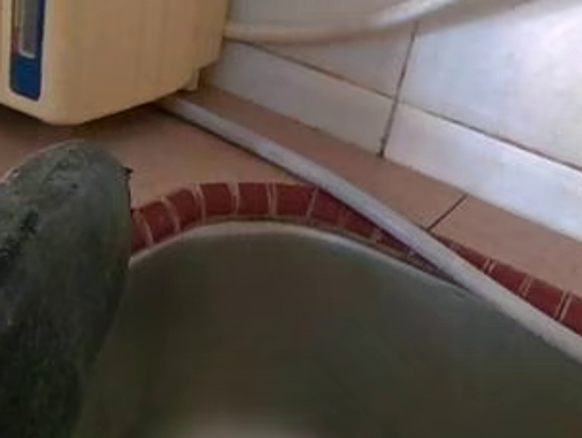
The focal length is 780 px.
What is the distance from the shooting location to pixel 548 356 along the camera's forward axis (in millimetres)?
335

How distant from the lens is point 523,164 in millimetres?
411

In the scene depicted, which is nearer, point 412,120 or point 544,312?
point 544,312

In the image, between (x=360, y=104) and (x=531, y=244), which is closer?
(x=531, y=244)

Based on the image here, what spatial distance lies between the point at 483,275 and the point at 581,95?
112mm

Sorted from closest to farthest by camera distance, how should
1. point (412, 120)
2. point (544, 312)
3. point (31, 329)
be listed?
point (31, 329)
point (544, 312)
point (412, 120)

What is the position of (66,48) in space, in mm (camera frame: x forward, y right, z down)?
(340, -99, -76)

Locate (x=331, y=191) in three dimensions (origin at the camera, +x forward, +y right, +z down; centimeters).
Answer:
(38.9, 2.1, -1.5)

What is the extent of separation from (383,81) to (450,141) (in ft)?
0.170

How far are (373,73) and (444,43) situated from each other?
0.154 feet

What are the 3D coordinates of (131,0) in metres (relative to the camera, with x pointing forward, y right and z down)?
(0.360, -0.075, -0.103)

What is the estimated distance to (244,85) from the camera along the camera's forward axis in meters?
0.486

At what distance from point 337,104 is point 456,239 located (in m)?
0.120

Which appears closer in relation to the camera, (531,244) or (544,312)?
(544,312)

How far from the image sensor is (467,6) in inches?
15.80

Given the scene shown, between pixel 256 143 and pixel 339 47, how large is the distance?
3.19 inches

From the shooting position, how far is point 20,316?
68 millimetres

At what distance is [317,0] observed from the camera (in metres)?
0.443

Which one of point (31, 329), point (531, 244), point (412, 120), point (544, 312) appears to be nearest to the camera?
point (31, 329)

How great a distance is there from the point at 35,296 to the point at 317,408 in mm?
350

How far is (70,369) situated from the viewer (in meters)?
0.079

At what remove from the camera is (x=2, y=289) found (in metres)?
0.067

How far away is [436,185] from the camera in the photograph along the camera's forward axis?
0.433 m
